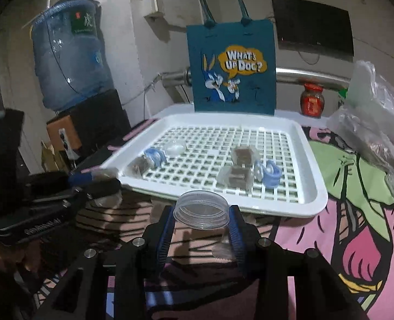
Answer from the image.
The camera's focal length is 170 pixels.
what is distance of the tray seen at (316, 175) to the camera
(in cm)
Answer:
Roughly 16.3 cm.
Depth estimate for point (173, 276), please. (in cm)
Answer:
It's about 12.7 cm away.
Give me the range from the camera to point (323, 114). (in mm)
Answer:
Roughly 434 mm from the viewpoint.
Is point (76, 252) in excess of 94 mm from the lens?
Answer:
yes
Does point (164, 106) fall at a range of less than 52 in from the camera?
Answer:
yes
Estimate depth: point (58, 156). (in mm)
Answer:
710 mm or so.
